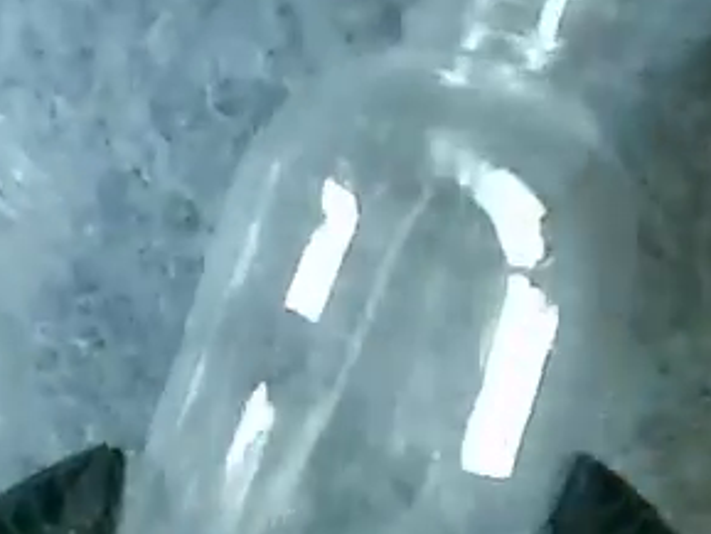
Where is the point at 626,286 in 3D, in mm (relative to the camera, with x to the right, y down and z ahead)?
(32, 2, 137)

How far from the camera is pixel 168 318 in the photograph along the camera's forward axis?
0.423 feet

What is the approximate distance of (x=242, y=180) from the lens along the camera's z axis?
128 mm

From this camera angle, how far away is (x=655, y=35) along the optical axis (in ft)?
0.439

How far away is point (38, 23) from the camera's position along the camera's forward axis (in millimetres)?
123

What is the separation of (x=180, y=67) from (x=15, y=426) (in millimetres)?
46

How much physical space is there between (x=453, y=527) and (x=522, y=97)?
5.2 cm

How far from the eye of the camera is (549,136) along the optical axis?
0.133 metres

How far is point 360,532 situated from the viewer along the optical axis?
0.136m

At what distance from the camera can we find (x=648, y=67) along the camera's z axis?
0.134m

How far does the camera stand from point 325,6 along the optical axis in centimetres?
12.8

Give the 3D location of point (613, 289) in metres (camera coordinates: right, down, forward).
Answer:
(0.031, 0.003, 0.137)

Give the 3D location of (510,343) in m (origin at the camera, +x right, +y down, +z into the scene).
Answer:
(0.018, 0.009, 0.133)

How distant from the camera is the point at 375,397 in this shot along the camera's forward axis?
13.3 centimetres

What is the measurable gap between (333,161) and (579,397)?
0.042 m

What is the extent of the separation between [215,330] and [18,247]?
0.082 ft

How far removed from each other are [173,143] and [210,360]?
0.026 meters

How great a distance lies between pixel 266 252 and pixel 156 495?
0.106ft
